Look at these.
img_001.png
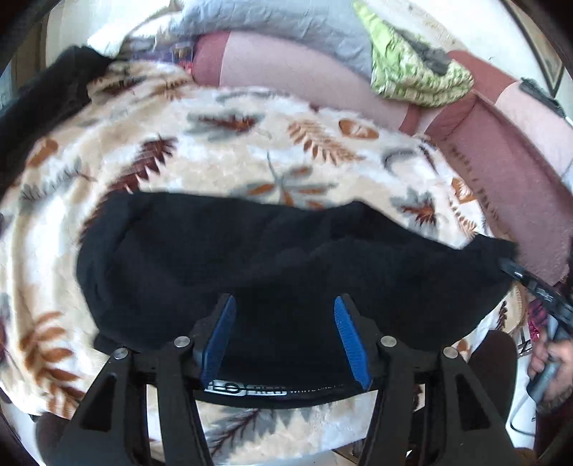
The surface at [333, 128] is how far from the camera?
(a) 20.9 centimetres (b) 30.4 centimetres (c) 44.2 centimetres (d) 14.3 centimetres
c
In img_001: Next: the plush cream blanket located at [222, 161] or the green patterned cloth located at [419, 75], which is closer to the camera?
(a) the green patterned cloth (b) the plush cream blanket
b
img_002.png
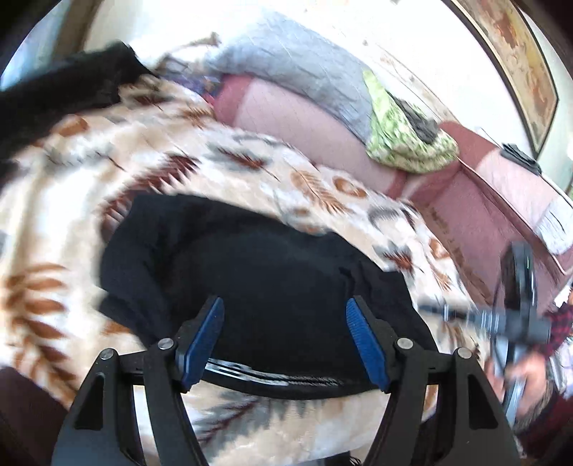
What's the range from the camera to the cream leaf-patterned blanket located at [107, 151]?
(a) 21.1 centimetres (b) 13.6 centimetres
a
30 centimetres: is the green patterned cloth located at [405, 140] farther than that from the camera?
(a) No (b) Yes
b
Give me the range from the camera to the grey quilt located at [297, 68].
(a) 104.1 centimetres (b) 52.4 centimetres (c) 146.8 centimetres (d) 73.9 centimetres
b
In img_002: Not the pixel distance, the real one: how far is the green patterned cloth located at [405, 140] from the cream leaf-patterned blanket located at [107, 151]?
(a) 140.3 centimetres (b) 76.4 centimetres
b
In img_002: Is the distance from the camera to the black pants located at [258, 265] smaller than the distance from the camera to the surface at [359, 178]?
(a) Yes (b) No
a
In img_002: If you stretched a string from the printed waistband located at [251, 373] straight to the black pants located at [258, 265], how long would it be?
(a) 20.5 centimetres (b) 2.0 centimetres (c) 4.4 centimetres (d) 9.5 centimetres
d
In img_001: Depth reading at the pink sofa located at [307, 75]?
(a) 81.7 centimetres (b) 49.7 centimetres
b
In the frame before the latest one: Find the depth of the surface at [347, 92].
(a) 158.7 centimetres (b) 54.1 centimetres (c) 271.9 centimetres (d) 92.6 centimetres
b
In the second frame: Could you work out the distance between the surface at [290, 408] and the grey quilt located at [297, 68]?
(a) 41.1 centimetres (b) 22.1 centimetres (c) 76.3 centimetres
c
